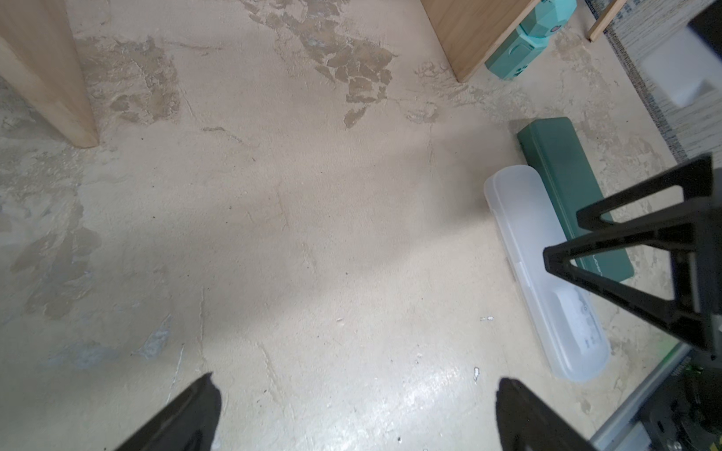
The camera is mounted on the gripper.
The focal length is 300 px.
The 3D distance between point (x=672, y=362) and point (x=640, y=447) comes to 11.5 cm.
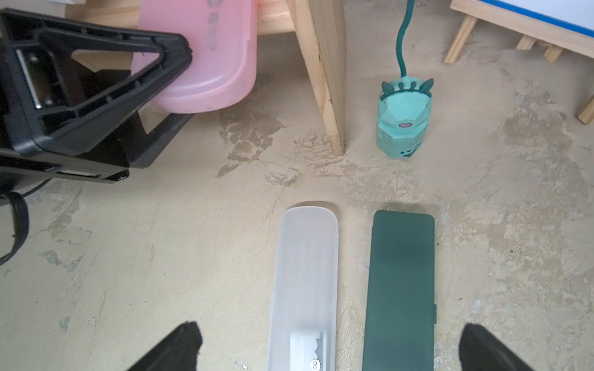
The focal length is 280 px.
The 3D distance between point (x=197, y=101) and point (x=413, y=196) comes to 27.2 cm.
